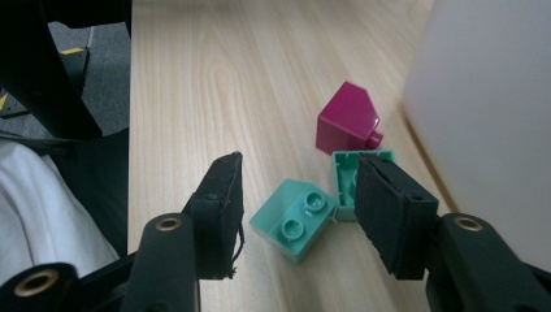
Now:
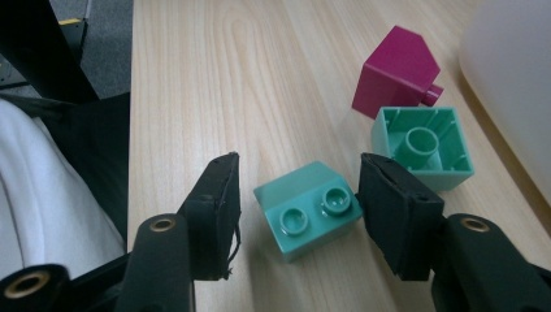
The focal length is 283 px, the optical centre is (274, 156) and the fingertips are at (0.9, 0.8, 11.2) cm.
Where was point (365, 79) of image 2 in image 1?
[321, 128]
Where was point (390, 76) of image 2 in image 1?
[339, 126]
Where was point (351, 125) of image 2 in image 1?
[315, 163]
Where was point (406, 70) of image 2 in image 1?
[352, 121]
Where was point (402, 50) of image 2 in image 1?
[349, 102]
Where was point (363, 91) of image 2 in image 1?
[321, 136]
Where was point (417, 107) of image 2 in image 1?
[363, 150]
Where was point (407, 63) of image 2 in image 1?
[353, 114]
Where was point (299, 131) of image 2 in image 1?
[271, 170]
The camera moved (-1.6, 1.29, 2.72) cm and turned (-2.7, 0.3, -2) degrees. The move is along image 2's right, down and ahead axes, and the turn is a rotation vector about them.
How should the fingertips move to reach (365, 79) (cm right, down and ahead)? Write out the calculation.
Match in image 1: (321, 128)
Lens distortion: small
Corrected for the turn = (321, 128) rotated by (2.7, -0.3, 2) degrees = (321, 116)
Parallax in x = 321 - 365 = -44 px
Pixels from centre = 321 - 274 = 47 px
Depth = (focal length × move right - pixels from centre × move ahead) / parallax = (283 × (-1.6) - 47 × 2.72) / (-44) = (-452.8 - 127.84) / (-44) = -580.64 / (-44) = 13.2 cm
Right of the camera = (x - centre x) × depth / focal length = (365 - 274) × 13.2 / 283 = 4.2 cm
Down from the camera = (y - centre y) × depth / focal length = (79 - 156) × 13.2 / 283 = -3.6 cm
From the fingertips = (right, down, depth) - fingertips = (4.2, -3.6, 13.2) - (0.9, 0.8, 11.2) = (3.3, -4.4, 2.0) cm
Between the fingers? no
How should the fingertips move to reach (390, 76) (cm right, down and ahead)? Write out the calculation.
Match in image 1: (339, 126)
Lens distortion: small
Corrected for the turn = (339, 126) rotated by (2.7, -0.3, 2) degrees = (339, 115)
Parallax in x = 339 - 390 = -51 px
Pixels from centre = 339 - 274 = 65 px
Depth = (focal length × move right - pixels from centre × move ahead) / parallax = (283 × (-1.6) - 65 × 2.72) / (-51) = (-452.8 - 176.8) / (-51) = -629.6 / (-51) = 12.3 cm
Right of the camera = (x - centre x) × depth / focal length = (390 - 274) × 12.3 / 283 = 5.0 cm
Down from the camera = (y - centre y) × depth / focal length = (76 - 156) × 12.3 / 283 = -3.5 cm
From the fingertips = (right, down, depth) - fingertips = (5.0, -3.5, 12.3) - (0.9, 0.8, 11.2) = (4.1, -4.3, 1.1) cm
Between the fingers? no
